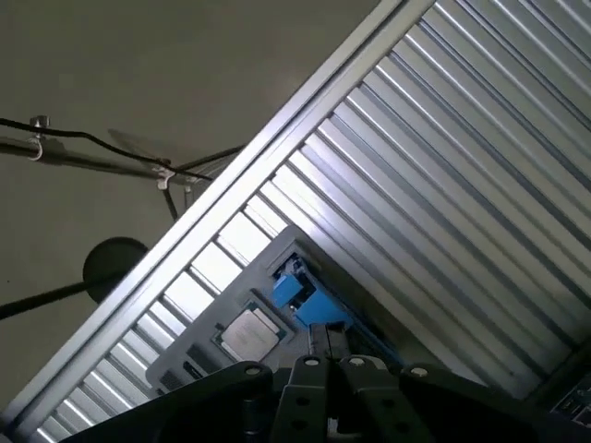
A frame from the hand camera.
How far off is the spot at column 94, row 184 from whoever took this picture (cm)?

118.9 centimetres

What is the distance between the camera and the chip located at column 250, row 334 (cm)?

33.2 centimetres

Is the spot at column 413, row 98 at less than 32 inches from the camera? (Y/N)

Y

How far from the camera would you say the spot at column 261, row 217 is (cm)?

35.2 centimetres

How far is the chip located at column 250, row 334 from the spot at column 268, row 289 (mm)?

44 millimetres

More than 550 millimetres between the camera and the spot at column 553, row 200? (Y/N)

N

